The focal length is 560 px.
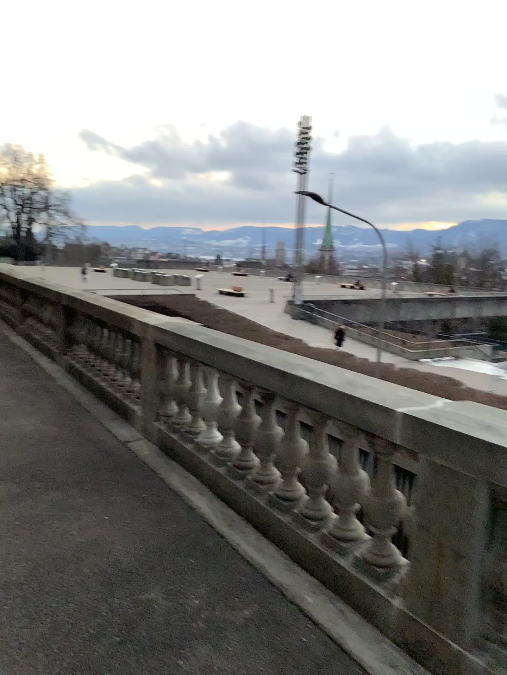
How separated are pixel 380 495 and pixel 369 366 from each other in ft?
2.30

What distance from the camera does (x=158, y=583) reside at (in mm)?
2846

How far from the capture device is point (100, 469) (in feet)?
13.9

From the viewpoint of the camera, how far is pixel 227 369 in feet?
12.8

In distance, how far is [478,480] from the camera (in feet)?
6.90

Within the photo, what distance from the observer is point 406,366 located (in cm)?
304

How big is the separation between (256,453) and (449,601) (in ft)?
5.48

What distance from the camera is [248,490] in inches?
144

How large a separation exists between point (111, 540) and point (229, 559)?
69 centimetres

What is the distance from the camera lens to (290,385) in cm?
318

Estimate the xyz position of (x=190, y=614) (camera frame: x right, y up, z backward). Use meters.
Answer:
(-0.29, -1.33, -2.62)

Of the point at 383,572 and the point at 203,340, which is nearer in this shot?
the point at 383,572

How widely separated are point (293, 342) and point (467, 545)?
1684 mm

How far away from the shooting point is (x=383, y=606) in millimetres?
2566

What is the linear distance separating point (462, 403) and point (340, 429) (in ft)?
2.21

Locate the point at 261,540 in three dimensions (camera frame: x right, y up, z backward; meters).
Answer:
(0.05, -1.25, -3.33)

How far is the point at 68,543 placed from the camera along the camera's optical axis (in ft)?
10.4

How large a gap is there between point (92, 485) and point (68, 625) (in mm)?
1497

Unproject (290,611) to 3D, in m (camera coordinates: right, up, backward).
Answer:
(0.18, -1.36, -2.71)
